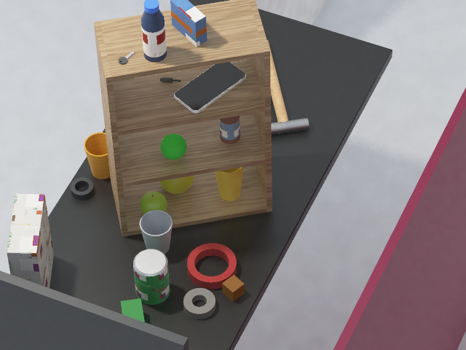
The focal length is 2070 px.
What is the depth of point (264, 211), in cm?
462.7
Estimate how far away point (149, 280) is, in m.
4.401
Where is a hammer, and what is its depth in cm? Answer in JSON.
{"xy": [280, 107], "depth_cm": 479.6}
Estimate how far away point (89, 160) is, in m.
4.663
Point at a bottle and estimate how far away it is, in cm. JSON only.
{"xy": [153, 32], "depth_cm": 415.1}
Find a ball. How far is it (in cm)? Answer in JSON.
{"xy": [173, 146], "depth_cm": 445.5}
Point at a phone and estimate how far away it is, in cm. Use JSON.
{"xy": [210, 86], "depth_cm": 439.1}
